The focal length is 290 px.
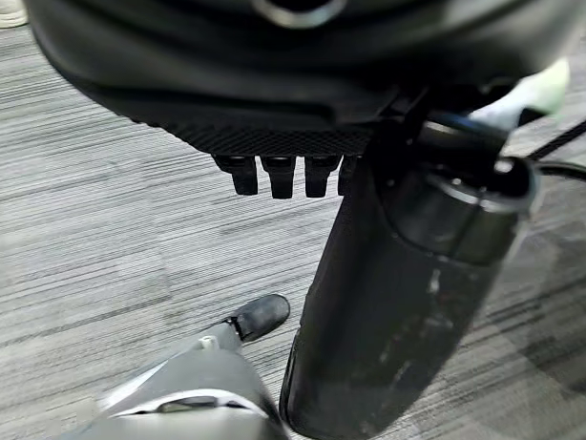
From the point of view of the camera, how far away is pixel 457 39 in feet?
0.14

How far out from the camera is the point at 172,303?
58.0 centimetres

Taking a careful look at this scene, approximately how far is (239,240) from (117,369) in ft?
1.06

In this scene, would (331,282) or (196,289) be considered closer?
(331,282)

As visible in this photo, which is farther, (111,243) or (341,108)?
(111,243)

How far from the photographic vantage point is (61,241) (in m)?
0.60

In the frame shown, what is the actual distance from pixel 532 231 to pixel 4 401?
1138mm

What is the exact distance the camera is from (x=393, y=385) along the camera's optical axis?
6.0cm

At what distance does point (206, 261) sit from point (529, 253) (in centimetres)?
73.5

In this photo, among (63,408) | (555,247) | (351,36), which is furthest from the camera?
(555,247)

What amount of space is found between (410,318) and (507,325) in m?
0.75

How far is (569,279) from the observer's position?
65.1cm

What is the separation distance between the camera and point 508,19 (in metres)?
0.04

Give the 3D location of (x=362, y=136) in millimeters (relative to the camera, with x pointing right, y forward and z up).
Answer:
(16, 68, 19)

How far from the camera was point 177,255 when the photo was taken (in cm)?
60.8

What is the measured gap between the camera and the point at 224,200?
0.65 meters

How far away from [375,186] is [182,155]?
2.270 ft

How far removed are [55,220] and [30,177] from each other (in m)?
0.12

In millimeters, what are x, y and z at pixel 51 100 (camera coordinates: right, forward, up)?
(-544, 692, 268)

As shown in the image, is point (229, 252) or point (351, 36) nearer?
point (351, 36)

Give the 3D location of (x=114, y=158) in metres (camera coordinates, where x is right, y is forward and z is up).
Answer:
(-0.388, 0.662, 0.132)

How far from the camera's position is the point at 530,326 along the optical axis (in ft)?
2.02

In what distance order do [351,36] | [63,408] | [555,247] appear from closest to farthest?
[351,36]
[63,408]
[555,247]
